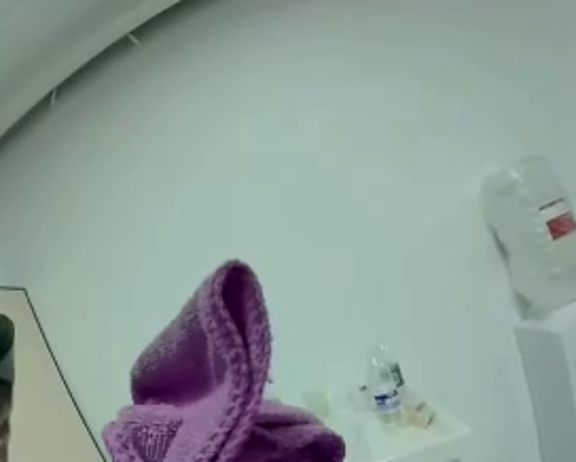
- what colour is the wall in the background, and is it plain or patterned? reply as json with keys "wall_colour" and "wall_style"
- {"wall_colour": "pale greenish white", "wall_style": "plain"}
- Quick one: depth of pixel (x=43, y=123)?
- 154.9 centimeters.
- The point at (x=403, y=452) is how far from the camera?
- 57.6 centimeters.
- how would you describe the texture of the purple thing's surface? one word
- fuzzy
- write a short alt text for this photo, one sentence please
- a bunched-up purple cloth in front of a pale wall, with clear plastic bottles off to the right.
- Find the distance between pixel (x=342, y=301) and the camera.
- 115.7 centimeters.
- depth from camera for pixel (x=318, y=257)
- 120.3 centimeters.
